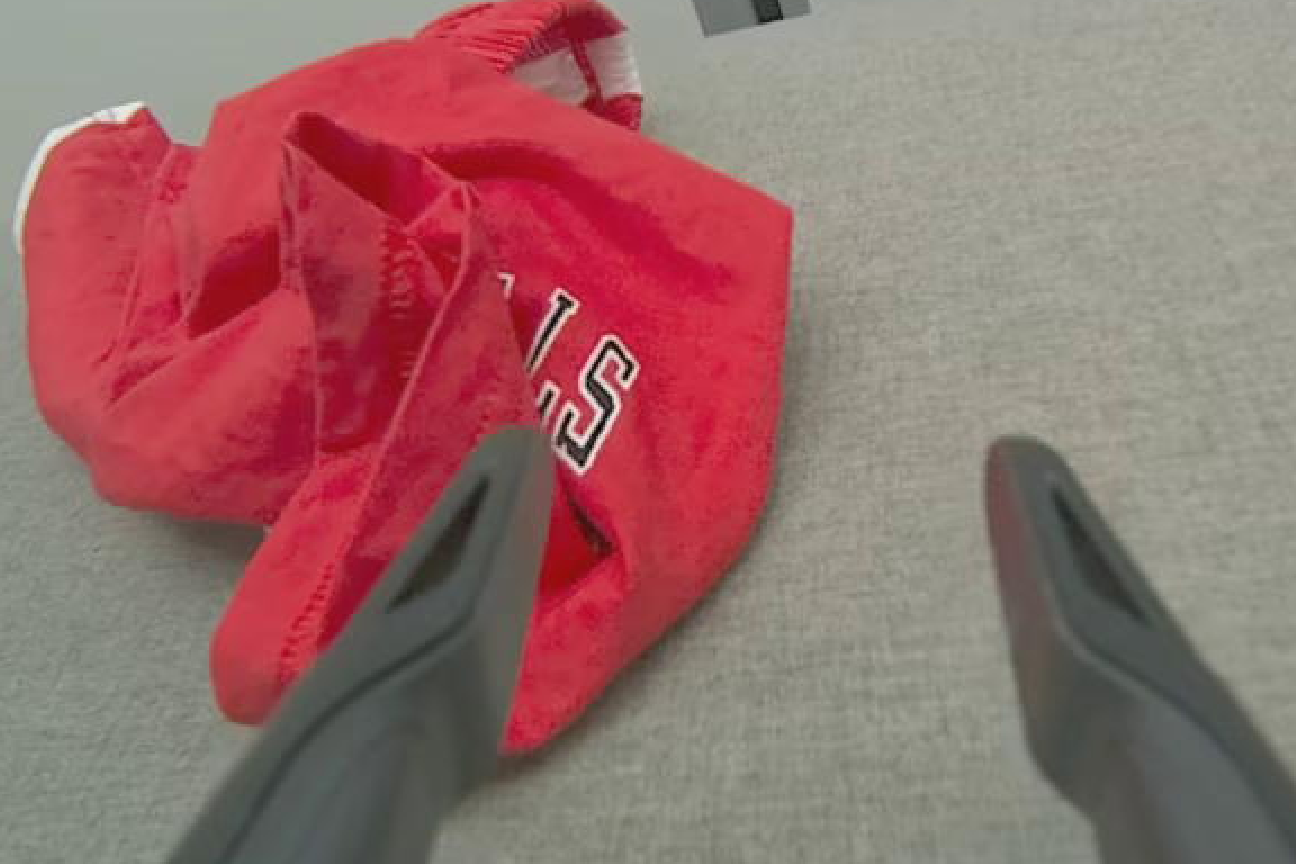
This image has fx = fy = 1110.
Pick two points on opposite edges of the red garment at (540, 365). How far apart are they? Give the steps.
Actual span ≈ 13.3 cm
Edge pixels: (103, 494), (785, 294)
Span in pixels = √((785 − 103)² + (494 − 294)²) = 711 px
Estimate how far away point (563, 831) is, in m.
0.161
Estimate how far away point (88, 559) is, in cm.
24.0
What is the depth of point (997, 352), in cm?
21.0
